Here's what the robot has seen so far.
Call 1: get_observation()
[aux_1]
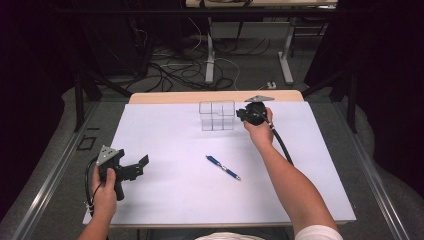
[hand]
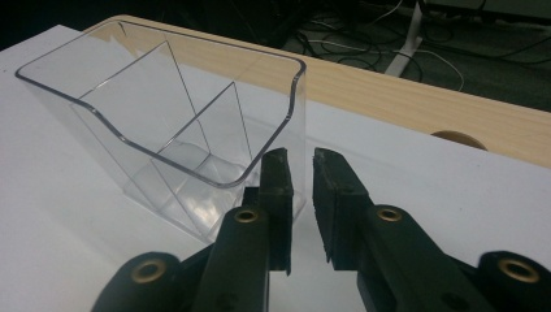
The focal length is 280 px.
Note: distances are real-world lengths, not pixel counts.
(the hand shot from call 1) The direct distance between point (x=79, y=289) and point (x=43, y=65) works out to 127 millimetres.
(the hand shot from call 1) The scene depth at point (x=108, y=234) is 188 millimetres.
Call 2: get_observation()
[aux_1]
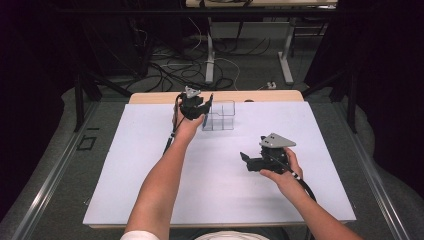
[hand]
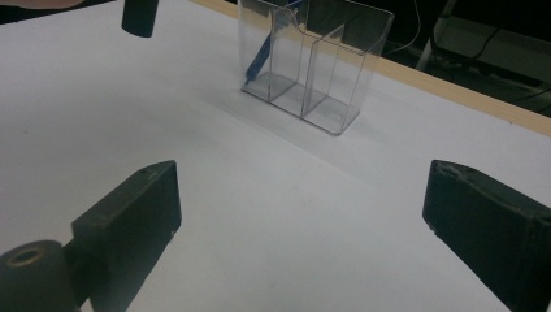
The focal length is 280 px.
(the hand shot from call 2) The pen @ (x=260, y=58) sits 278 millimetres from the camera.
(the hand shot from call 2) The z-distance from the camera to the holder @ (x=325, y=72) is 244 millimetres.
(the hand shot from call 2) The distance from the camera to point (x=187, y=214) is 205 millimetres.
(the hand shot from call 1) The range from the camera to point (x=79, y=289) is 165 millimetres.
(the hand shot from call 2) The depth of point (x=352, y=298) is 172 millimetres.
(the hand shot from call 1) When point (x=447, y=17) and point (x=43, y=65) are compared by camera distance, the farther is point (x=447, y=17).
